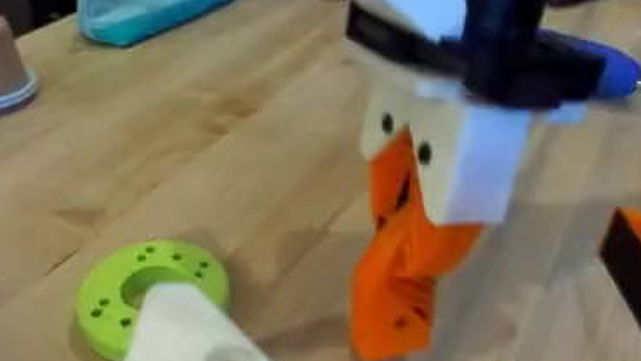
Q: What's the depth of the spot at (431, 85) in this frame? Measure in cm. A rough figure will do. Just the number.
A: 24
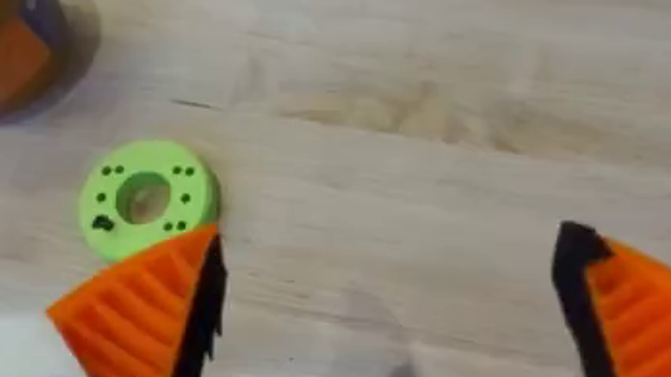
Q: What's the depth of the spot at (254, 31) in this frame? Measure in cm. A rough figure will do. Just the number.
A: 54
